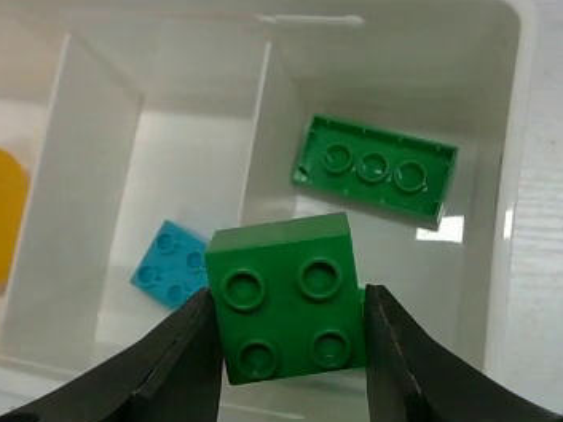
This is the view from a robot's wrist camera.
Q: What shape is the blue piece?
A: The blue piece looks rectangular, with round studs on top.
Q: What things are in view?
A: Green blocks, a blue block, something orange, white bins, black gripper fingers
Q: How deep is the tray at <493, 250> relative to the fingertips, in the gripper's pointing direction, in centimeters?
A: 2.3
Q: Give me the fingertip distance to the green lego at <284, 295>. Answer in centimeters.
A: 1.4
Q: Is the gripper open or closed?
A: The gripper is closed around a green block.
